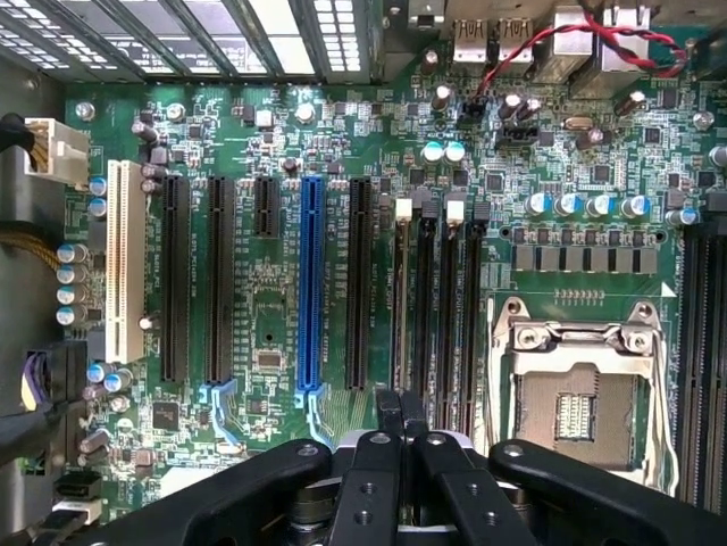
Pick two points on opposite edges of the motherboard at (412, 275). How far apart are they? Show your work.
Real size ≈ 27.0 cm
Edges: (61, 291), (684, 263)
Size in the image = sqrt((684 - 61)^2 + (291 - 263)^2) = 624 px
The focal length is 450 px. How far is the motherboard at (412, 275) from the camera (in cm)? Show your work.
Distance from the camera = focal length * real size / size in the image = 450 * 27.0 / 624 = 19.5 cm
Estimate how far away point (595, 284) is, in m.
0.191
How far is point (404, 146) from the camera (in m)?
0.194
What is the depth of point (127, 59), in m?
0.180
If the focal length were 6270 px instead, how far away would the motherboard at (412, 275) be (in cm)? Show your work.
Distance from the camera = focal length * real size / size in the image = 6270 * 27.0 / 624 = 271.3 cm
